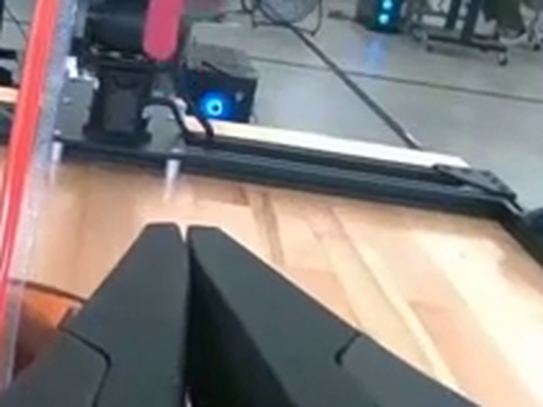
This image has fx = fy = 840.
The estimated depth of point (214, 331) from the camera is 3 in.
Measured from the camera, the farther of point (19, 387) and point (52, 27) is point (52, 27).
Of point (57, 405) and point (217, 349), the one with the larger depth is point (217, 349).
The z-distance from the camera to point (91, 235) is 25 in.
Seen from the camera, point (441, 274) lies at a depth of 29 in.
